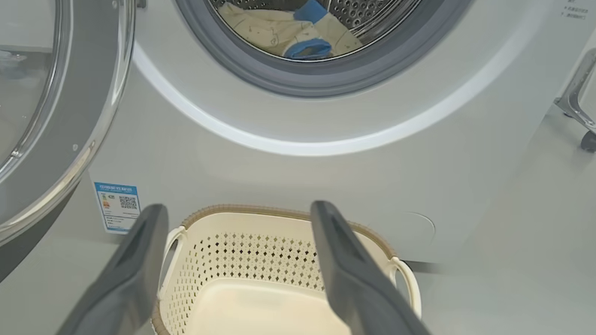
Report the depth value at point <385, 118>.
Options: 17 in | 8 in | 4 in | 2 in
17 in
what is distance of point <42, 116> to the camera
Options: 9 in | 6 in
9 in
how far between point <588, 227> and point <195, 104>
Options: 17 in | 9 in | 30 in | 56 in
30 in
